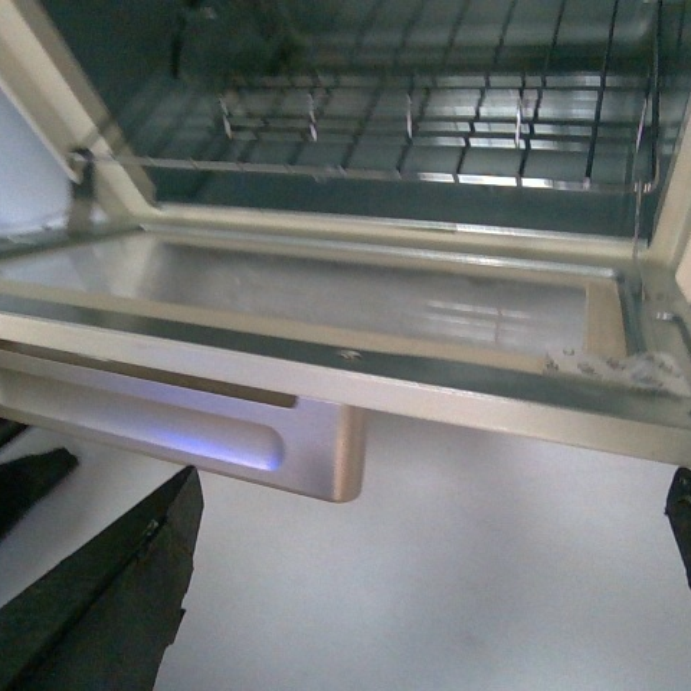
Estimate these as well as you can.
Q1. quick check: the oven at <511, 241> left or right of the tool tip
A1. right

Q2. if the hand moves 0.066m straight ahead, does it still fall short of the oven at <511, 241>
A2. yes

